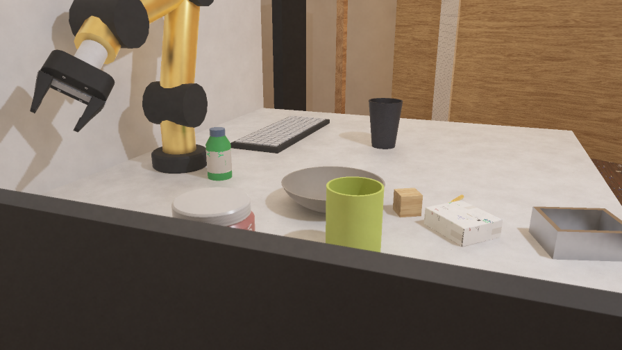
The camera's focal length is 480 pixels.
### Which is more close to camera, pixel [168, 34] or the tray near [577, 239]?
the tray near [577, 239]

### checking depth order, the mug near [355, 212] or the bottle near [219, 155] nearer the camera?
the mug

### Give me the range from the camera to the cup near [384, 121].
~45 inches

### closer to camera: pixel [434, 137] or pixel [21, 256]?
pixel [21, 256]

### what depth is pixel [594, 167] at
~40 inches

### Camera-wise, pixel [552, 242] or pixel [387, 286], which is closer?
pixel [387, 286]

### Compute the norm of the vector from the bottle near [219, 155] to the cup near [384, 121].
~17 inches

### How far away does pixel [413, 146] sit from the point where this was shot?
~47 inches

